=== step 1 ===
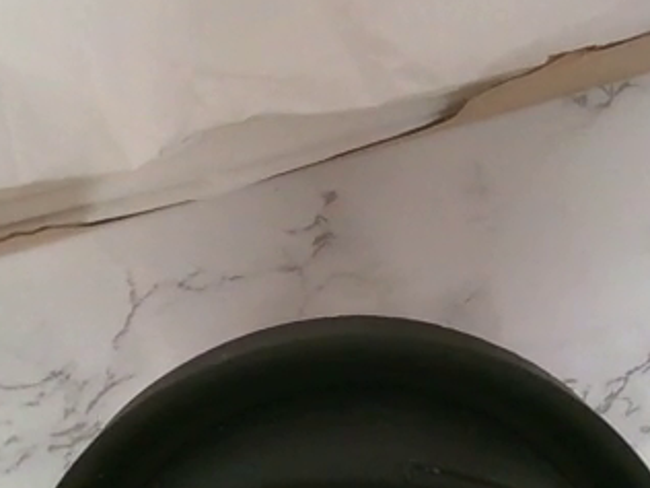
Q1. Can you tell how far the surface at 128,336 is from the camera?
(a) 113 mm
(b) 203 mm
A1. b

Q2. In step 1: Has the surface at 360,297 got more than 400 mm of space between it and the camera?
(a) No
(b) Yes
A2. a

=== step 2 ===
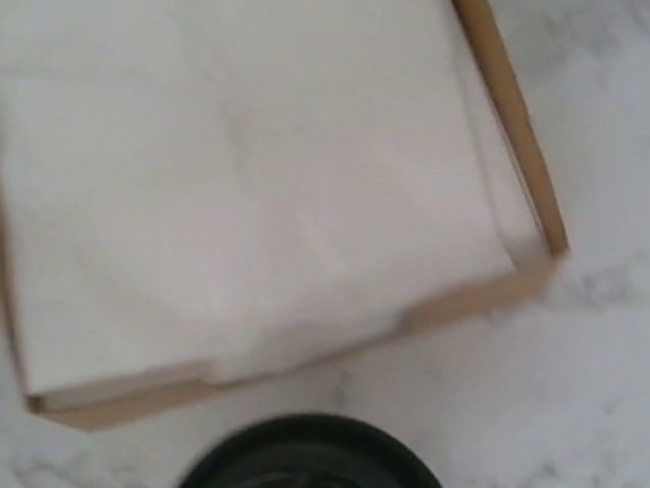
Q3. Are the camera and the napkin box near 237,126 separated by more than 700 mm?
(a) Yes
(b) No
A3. b

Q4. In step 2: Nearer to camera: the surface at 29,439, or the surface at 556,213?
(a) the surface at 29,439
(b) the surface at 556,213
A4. b

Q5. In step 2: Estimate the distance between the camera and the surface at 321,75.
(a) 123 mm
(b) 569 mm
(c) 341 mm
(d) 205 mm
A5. c

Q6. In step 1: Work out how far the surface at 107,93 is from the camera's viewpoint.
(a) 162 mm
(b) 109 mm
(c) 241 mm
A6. a

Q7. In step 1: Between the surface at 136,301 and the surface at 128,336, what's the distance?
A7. 9 mm

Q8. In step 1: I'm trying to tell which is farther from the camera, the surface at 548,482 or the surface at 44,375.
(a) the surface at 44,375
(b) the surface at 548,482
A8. a

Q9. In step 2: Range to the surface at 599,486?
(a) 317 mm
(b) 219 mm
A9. a

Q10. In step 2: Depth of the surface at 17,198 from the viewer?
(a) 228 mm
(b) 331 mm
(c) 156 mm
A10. b

